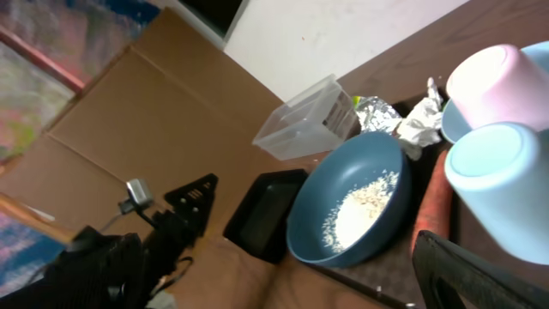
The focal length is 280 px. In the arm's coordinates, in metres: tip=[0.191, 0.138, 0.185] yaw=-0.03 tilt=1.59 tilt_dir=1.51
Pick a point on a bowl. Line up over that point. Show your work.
Bowl: at (371, 154)
Spot straight below the gripper: below the image
Error right in the image ≈ 0.020 m
Error up in the image ≈ 0.294 m
Image right, in the arm's axes = (cos(yaw), sin(yaw)) = (cos(-0.03), sin(-0.03)) = (1.000, -0.030)
Image up, in the arm's axes = (-sin(yaw), cos(yaw)) = (0.030, 1.000)
Move = error right · image right + error up · image up = 0.020 · (1.000, -0.030) + 0.294 · (0.030, 1.000) = (0.029, 0.293) m
New position = tip + move = (0.191, 0.138) + (0.029, 0.293) = (0.220, 0.431) m
Distance to move = √(0.029² + 0.293²) = 0.294 m
Lined up before the move (within 0.02 m)? 0.294 ≥ 0.02, so no
